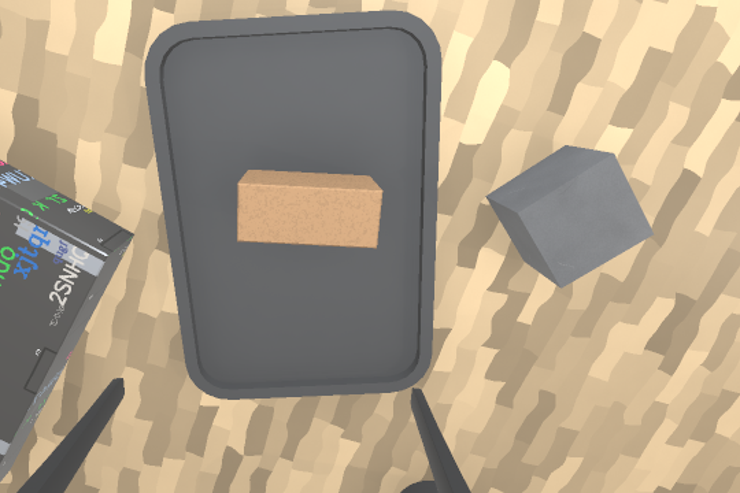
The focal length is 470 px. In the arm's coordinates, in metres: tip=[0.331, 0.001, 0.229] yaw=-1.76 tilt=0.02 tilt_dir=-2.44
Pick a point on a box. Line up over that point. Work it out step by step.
Box: at (309, 208)
Where the gripper would land: (286, 235)
Gap right in the image: about 0.012 m
Gap up in the image: about 0.027 m
Image right, in the arm's axes = (cos(yaw), sin(yaw)) = (cos(-1.76), sin(-1.76)) = (-0.188, -0.982)
Image up, in the arm's axes = (-sin(yaw), cos(yaw)) = (0.982, -0.188)
Move = gap right * image right + gap up * image up = 0.012 * (-0.188, -0.982) + 0.027 * (0.982, -0.188) = (0.024, -0.017) m
Target = tip + move = (0.331, 0.001) + (0.024, -0.017) = (0.355, -0.016) m
Length of the move = sqrt(0.024^2 + (-0.017)^2) = 0.029 m
Already lined up (within 0.02 m)? 0.029 >= 0.02, so no
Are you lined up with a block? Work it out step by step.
Block: at (570, 212)
Where the gripper would land: (286, 235)
Gap right in the image: about 0.146 m
Gap up in the image: about 0.027 m
Image right, in the arm's axes = (cos(yaw), sin(yaw)) = (cos(-1.76), sin(-1.76)) = (-0.188, -0.982)
Image up, in the arm's axes = (-sin(yaw), cos(yaw)) = (0.982, -0.188)
Move = gap right * image right + gap up * image up = 0.146 * (-0.188, -0.982) + 0.027 * (0.982, -0.188) = (-0.001, -0.148) m
Target = tip + move = (0.331, 0.001) + (-0.001, -0.148) = (0.330, -0.147) m
Length of the move = sqrt((-0.001)^2 + (-0.148)^2) = 0.148 m
Lined up (within 0.02 m)? 0.148 >= 0.02, so no
